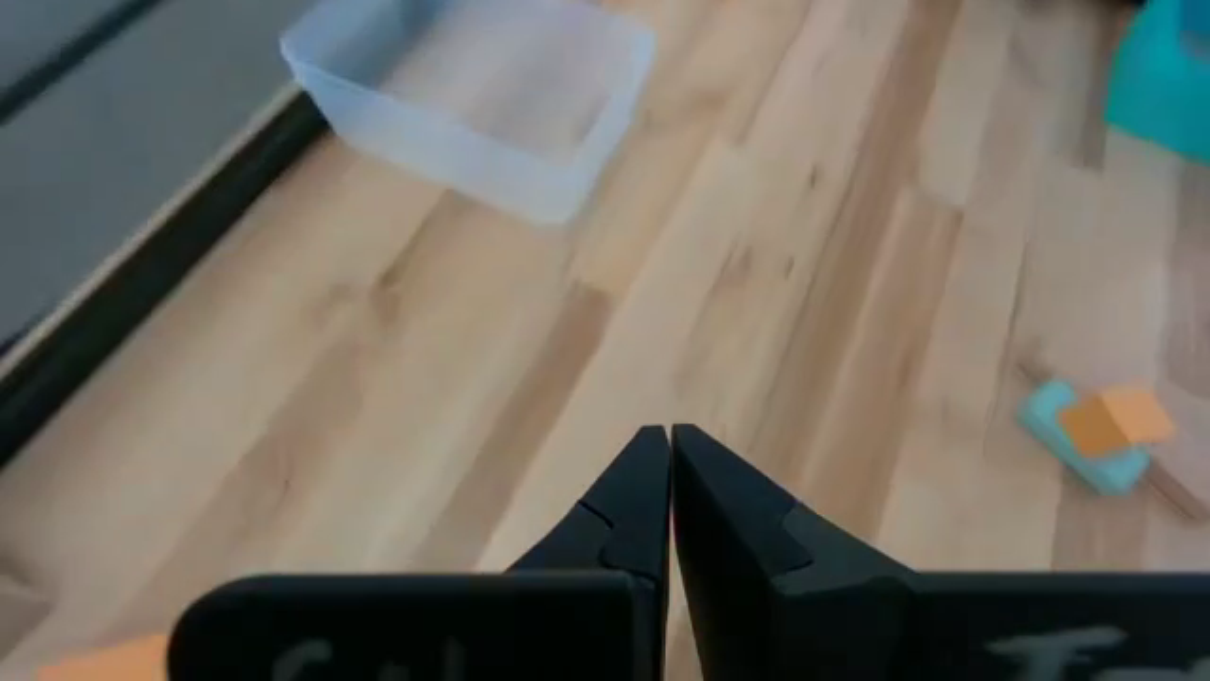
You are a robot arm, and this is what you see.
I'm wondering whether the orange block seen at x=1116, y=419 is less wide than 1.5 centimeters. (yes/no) No.
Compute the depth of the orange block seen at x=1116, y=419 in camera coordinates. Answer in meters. 0.304 meters.
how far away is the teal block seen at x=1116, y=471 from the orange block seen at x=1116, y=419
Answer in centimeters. 4.1 centimeters.
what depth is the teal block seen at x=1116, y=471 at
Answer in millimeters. 325 millimeters.
